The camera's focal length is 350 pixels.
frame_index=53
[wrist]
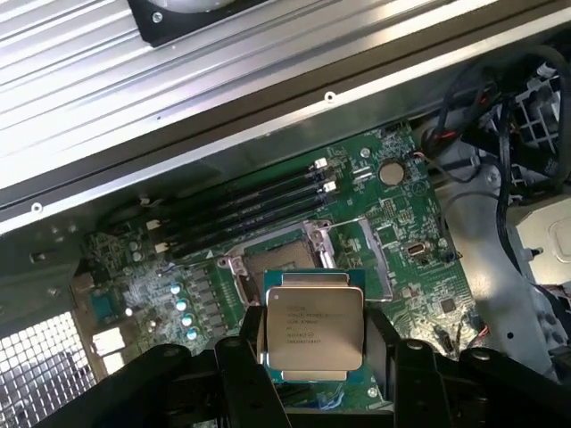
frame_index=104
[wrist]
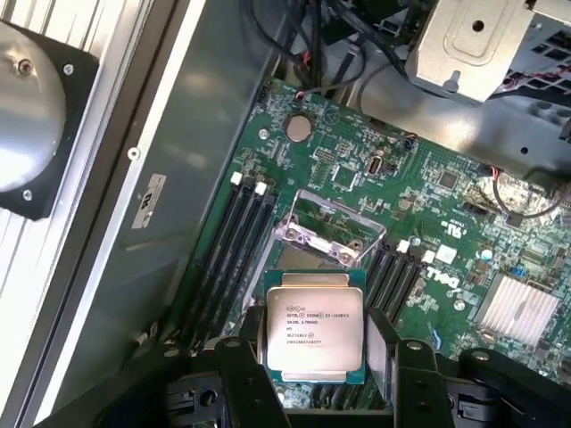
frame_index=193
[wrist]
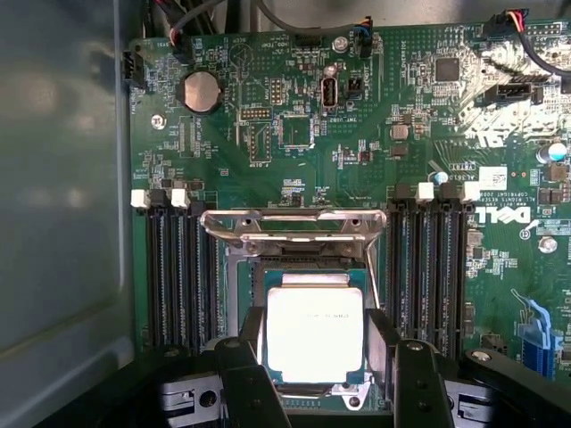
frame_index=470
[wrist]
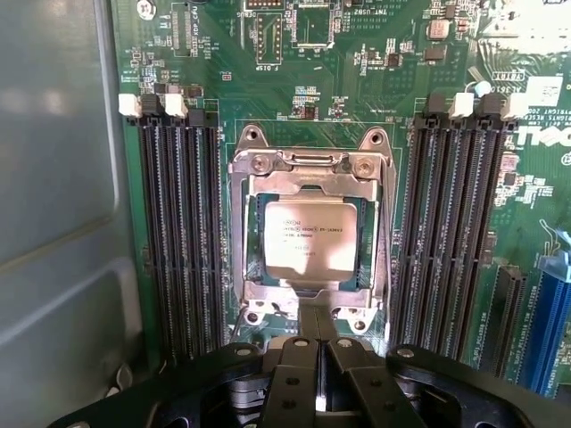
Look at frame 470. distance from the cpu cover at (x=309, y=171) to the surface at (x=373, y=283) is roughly 2.5 in
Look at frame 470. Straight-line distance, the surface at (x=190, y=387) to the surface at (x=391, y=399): 1.9 in.
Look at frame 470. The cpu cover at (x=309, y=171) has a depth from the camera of 6.1 in.
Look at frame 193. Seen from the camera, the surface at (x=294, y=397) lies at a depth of 7.1 in.
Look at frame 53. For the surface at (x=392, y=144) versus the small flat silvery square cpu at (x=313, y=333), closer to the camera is the small flat silvery square cpu at (x=313, y=333).
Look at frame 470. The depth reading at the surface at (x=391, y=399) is 3.0 in.
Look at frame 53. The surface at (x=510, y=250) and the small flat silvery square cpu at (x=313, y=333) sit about 7.4 in from each other.
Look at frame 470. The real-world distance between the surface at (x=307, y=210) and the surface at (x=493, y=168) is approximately 3.2 in.
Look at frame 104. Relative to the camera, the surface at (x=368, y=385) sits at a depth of 11.1 in.
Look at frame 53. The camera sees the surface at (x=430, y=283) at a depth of 11.6 in.
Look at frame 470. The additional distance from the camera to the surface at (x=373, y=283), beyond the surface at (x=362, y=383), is 3.4 in.
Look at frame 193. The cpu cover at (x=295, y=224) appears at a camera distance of 7.1 in.
